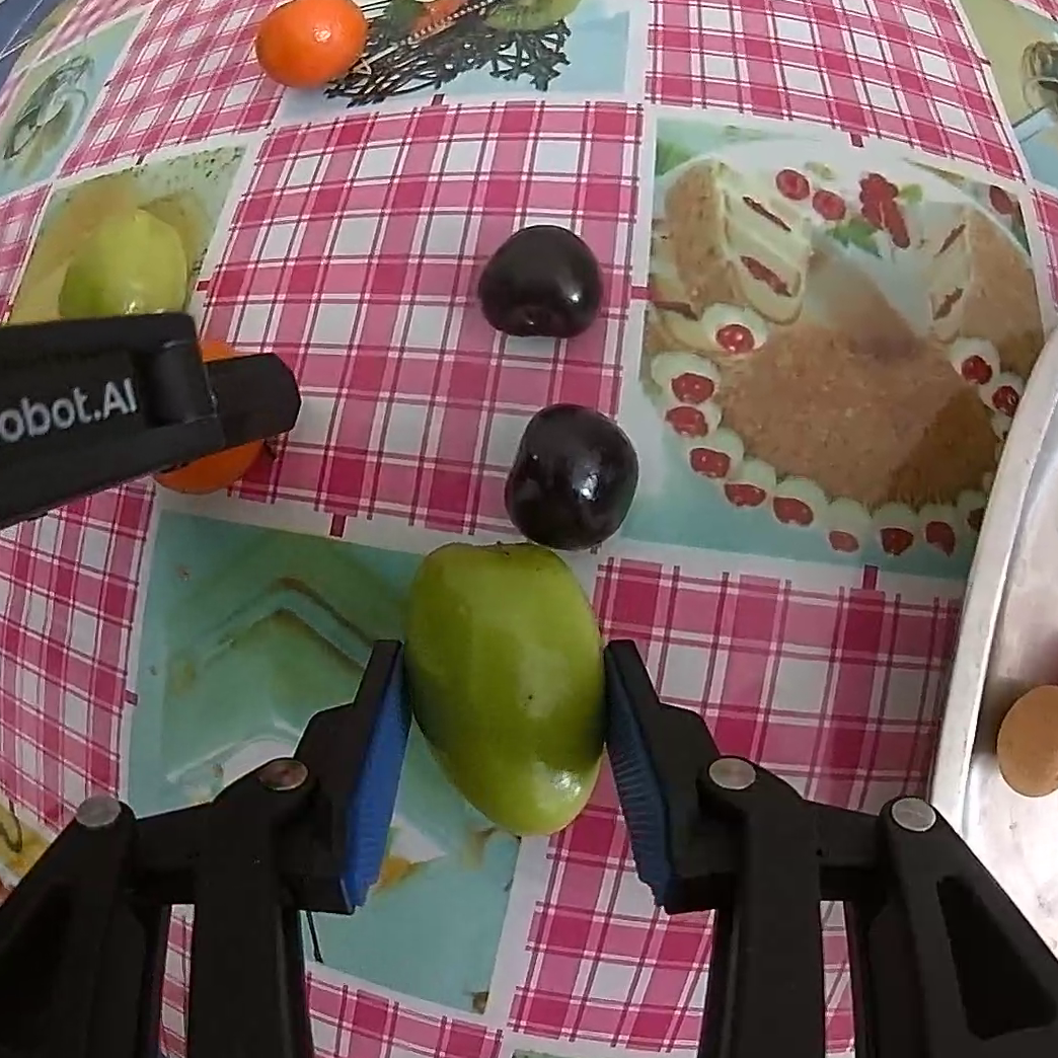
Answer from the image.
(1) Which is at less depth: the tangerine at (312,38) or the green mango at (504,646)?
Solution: Going with the green mango.
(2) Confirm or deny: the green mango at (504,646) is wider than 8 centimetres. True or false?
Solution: False.
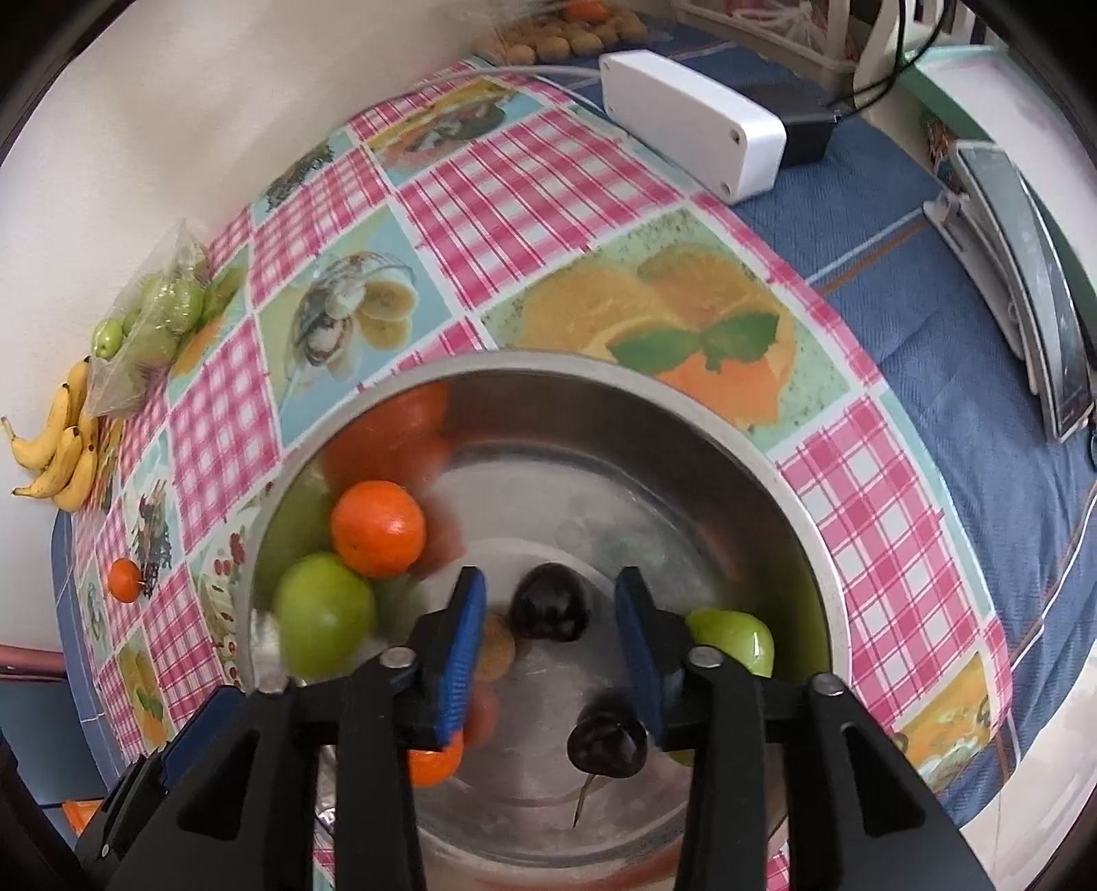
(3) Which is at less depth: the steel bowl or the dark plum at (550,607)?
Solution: Going with the dark plum.
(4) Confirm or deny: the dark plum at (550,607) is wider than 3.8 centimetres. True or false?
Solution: False.
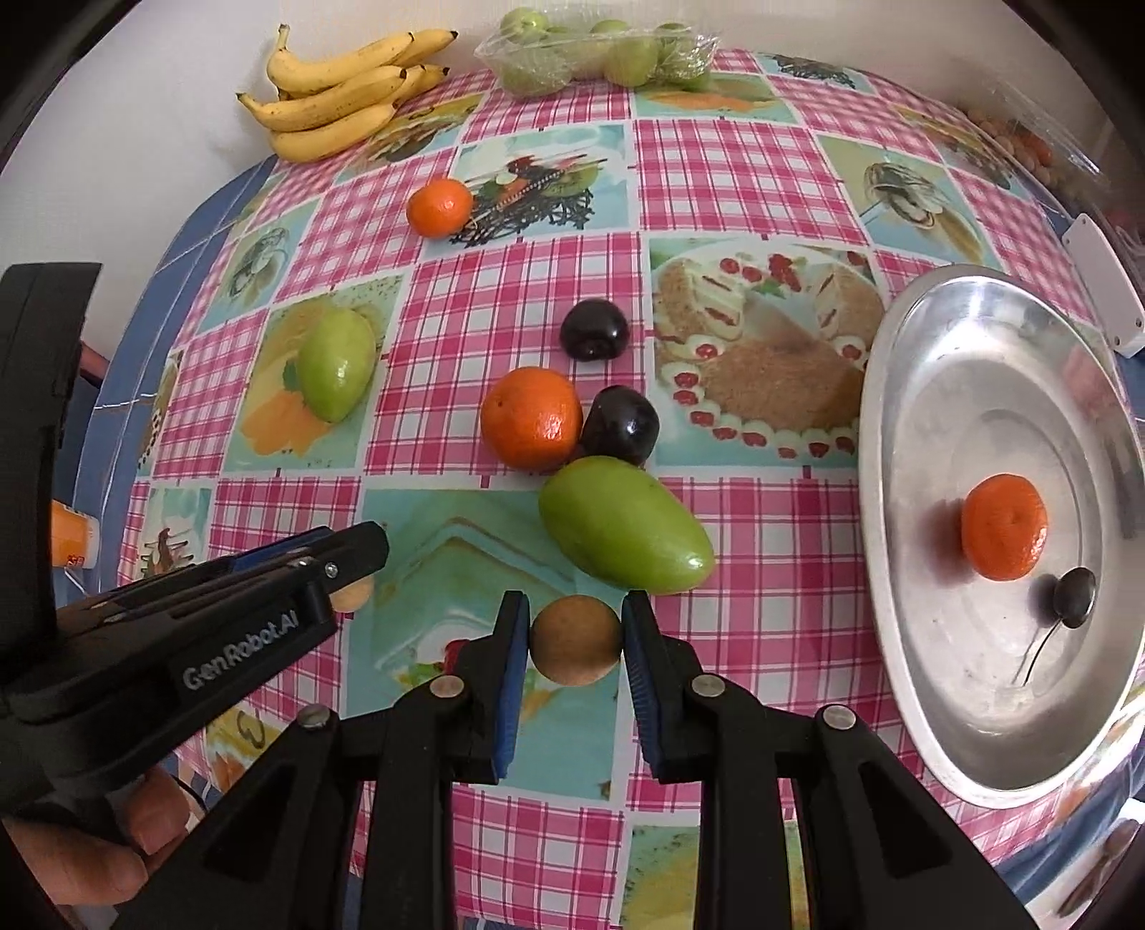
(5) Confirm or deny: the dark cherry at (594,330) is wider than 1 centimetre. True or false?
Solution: True.
